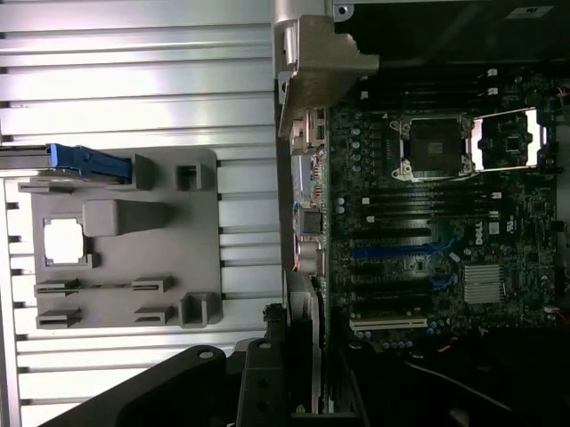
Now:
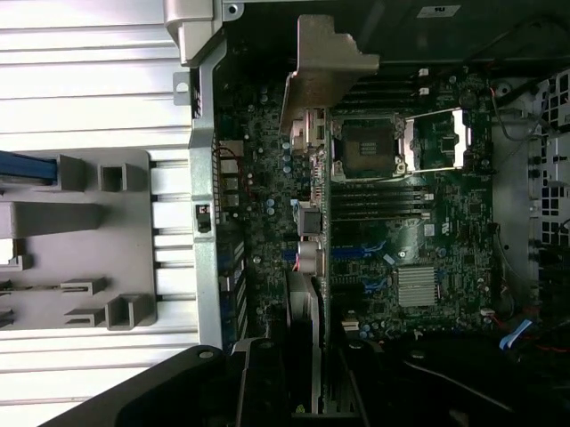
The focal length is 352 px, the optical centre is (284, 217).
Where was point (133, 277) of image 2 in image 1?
[199, 275]
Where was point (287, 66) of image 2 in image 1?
hidden
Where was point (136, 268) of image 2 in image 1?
[202, 266]
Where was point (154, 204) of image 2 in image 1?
[220, 202]
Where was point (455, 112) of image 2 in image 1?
[529, 112]
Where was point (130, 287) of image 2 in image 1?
[196, 286]
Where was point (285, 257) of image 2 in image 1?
[354, 255]
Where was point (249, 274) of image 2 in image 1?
hidden
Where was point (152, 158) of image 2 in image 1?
[218, 157]
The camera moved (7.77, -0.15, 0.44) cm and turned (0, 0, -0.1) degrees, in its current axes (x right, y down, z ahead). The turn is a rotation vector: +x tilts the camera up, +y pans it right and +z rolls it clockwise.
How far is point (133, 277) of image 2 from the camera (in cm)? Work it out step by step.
In image 1: (199, 275)
Lens distortion: small
With the camera's turn undone = (199, 275) rotated by (0, 0, 0.1) degrees = (199, 275)
Shift in x = 199 - 133 = 66 px
Pixels from centre = 199 - 284 = -85 px
Depth = (focal length * move right - pixels from centre * move ahead) / shift = (352 * 7.77 - (-85) * 0.44) / 66 = (2735.04 - (-37.4)) / 66 = 2772.44 / 66 = 42.0 cm
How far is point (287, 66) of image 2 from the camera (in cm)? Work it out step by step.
In image 1: hidden, so can't triangulate
Depth by eye: about 37.8 cm
